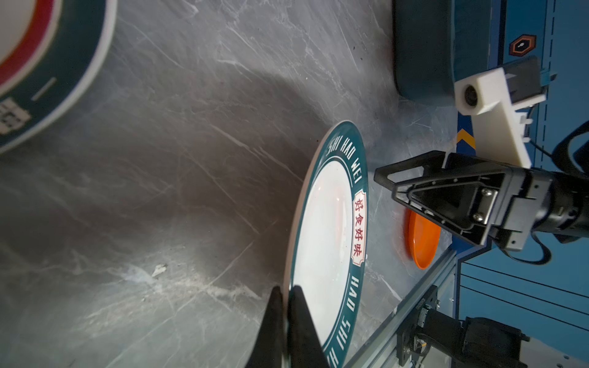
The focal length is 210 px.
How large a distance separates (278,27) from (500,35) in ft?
2.29

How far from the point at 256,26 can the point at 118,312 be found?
197 mm

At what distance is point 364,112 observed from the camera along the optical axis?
0.26 meters

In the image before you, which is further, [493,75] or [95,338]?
[493,75]

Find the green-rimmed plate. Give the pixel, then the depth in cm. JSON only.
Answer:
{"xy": [321, 242], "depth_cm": 15.1}

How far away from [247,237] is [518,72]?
255mm

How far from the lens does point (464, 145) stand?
59.8 centimetres

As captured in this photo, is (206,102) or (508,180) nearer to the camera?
(206,102)

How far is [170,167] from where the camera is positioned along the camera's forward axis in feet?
0.41

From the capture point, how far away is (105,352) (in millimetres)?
112

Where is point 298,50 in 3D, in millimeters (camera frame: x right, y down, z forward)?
(11, -110, 185)

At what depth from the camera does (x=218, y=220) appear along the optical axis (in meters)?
0.15

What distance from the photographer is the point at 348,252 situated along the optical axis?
0.19m

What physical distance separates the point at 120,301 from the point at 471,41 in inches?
23.74

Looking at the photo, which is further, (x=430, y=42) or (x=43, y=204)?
(x=430, y=42)

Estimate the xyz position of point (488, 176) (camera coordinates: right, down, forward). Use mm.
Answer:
(168, -3, 172)

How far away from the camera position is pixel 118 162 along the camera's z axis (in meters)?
0.11

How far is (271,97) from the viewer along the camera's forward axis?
17.0 cm
